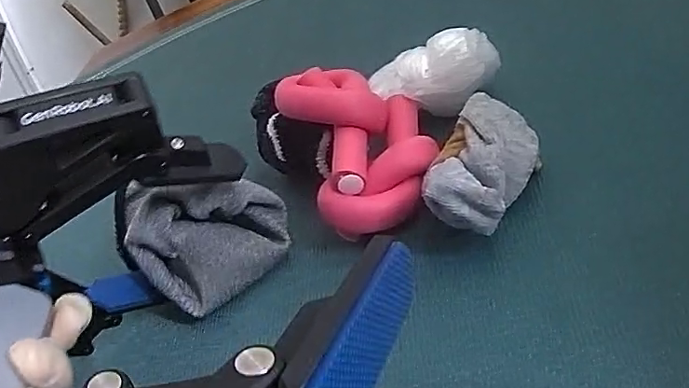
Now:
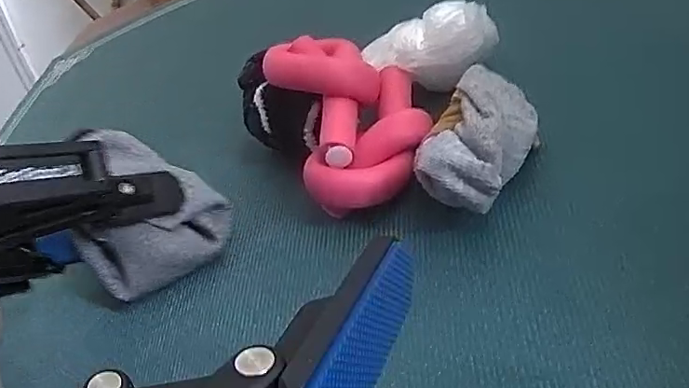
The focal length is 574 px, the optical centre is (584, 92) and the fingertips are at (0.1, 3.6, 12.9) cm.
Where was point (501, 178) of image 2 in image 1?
[504, 202]
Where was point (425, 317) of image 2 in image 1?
[433, 332]
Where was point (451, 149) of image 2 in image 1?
[456, 176]
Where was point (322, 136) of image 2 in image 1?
[334, 165]
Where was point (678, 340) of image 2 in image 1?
[673, 351]
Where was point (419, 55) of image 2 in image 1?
[424, 83]
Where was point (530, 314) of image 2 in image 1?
[532, 329]
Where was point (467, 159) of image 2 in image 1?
[471, 186]
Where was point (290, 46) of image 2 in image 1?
[301, 78]
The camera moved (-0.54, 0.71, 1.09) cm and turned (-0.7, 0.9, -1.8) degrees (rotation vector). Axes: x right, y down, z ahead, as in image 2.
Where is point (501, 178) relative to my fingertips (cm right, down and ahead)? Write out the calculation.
In image 1: (504, 202)
Lens distortion: small
With the camera's turn undone = (504, 202) rotated by (0.7, -0.9, 1.8) degrees = (492, 192)
Shift in y = 192 − 178 = 14 px
Pixels from centre = 192 − 92 = 100 px
Depth = (focal length × move down − pixels from centre × move ahead) / shift = (574 × 0.71 − 100 × 1.09) / 14 = (407.54 − 109) / 14 = 298.54 / 14 = 21.3 cm
Right of the camera = (x − centre x) × depth / focal length = (501 − 584) × 21.3 / 574 = -3.1 cm
Down from the camera = (y − centre y) × depth / focal length = (178 − 92) × 21.3 / 574 = 3.2 cm
From the fingertips = (right, down, depth) − fingertips = (-3.1, 3.2, 21.3) − (0.1, 3.6, 12.9) = (-3.2, -0.4, 8.4) cm
Between the fingers? no
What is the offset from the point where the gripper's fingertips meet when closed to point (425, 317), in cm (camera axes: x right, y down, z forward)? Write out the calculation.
In image 1: (433, 332)
Lens distortion: too large to triangulate
Depth ≈ 18.3 cm
Right of the camera ≈ -5.5 cm
Down from the camera ≈ 7.8 cm
From the fingertips = (right, down, depth) − fingertips = (-5.5, 7.8, 18.3) − (0.1, 3.6, 12.9) = (-5.6, 4.2, 5.4) cm
Between the fingers? no
